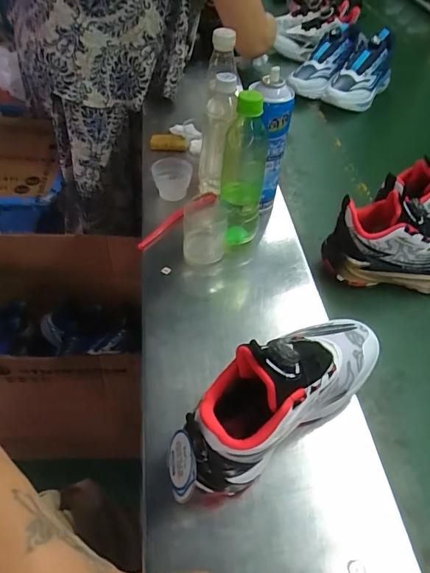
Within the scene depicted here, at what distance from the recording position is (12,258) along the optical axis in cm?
103.7

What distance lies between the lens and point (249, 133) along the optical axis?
52.6 centimetres

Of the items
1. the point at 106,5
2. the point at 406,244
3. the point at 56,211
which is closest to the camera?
the point at 406,244

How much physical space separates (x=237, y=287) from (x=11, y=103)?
1.104 meters

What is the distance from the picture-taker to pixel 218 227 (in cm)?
57.6

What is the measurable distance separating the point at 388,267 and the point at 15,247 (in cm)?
82.7

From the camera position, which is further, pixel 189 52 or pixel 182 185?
pixel 189 52

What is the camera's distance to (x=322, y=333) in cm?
45.6

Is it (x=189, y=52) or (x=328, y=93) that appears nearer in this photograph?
(x=328, y=93)

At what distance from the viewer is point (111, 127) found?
976 mm

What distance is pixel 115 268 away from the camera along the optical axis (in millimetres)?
1056

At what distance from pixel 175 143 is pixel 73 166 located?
1.024ft

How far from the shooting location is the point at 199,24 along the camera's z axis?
1022 millimetres

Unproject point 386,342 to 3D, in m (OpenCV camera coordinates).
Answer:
(0.222, 0.072, 0.550)

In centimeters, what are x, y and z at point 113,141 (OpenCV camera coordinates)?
(-24.1, -34.7, 101.1)

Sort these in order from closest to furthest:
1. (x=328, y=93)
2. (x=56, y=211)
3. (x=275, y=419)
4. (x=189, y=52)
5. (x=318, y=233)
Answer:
(x=275, y=419), (x=318, y=233), (x=328, y=93), (x=189, y=52), (x=56, y=211)

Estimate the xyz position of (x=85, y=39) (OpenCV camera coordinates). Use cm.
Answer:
(-25.6, -49.0, 84.1)

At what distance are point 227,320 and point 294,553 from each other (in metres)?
0.263

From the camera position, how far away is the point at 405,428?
485 millimetres

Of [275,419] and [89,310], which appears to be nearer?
[275,419]

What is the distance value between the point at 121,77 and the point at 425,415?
2.767 feet

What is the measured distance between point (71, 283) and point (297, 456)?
0.844 m

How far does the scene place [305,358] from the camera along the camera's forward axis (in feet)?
1.300
